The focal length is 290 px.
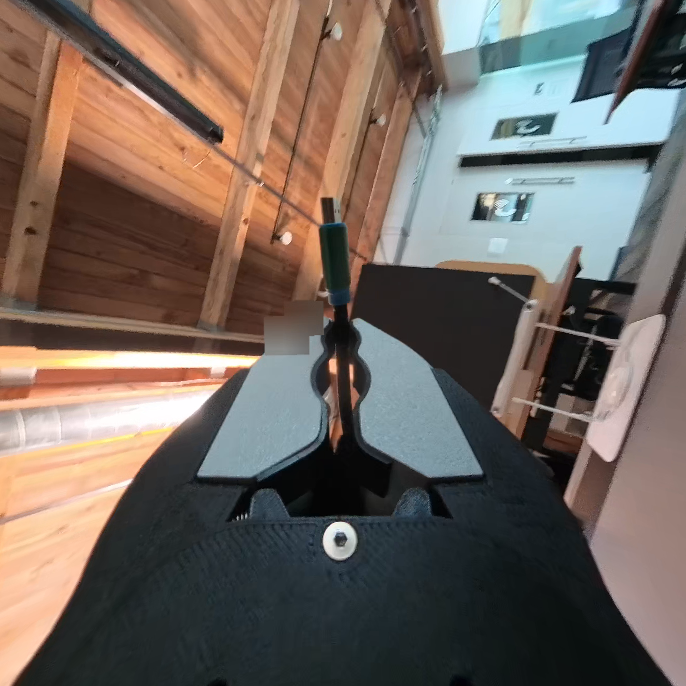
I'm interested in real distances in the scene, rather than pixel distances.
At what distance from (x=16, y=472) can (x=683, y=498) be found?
3.076 meters

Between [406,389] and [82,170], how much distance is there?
2674 mm

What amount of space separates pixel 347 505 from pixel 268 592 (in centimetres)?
10.4

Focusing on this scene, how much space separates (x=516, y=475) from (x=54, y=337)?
1.851 m

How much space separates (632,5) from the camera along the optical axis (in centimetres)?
337.2

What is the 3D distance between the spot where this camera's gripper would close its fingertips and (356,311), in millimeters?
678

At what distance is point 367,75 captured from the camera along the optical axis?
348.5 centimetres

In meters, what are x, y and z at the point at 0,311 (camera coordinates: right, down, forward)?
(-1.737, -0.160, 1.460)

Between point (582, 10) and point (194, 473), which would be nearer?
point (194, 473)

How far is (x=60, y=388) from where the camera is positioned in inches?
79.24

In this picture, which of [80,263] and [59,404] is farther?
[80,263]

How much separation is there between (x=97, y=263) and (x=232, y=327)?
50.52 inches

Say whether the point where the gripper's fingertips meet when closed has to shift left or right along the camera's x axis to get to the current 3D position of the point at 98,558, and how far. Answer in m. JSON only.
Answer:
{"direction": "left", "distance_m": 0.043}

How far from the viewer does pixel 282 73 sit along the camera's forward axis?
2.546m

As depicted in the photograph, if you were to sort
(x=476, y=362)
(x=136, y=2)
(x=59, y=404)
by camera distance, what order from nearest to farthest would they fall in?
(x=476, y=362) → (x=59, y=404) → (x=136, y=2)

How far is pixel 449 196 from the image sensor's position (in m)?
4.770

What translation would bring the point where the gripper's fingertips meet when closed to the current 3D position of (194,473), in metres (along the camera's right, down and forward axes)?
(-0.033, 0.039, -0.079)

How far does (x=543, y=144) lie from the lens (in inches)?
157.08

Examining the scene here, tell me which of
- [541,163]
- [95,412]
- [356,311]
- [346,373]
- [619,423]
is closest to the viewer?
[346,373]

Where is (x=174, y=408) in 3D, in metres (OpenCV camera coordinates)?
(-1.120, 0.437, 1.918)

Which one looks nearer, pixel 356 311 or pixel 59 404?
pixel 356 311

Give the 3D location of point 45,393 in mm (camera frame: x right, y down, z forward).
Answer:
(-1988, 338, 1926)

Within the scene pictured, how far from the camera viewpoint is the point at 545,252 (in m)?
4.088

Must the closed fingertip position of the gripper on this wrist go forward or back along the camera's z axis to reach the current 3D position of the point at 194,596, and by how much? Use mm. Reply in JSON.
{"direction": "back", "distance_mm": 100}

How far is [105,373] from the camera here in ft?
7.335

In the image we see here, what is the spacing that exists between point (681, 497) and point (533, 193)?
17.004ft

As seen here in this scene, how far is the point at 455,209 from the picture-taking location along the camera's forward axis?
470.9 centimetres
